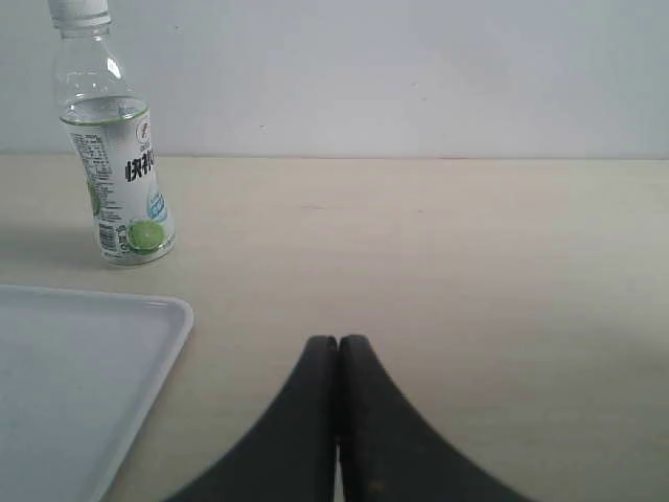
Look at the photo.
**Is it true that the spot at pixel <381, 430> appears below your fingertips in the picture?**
yes

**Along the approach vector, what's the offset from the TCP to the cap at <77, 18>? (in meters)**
0.27 m

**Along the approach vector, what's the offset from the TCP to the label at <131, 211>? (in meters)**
0.32 m

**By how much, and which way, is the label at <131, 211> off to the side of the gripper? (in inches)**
left: 7 in

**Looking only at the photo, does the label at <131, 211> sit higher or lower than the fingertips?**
higher

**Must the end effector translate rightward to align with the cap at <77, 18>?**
no

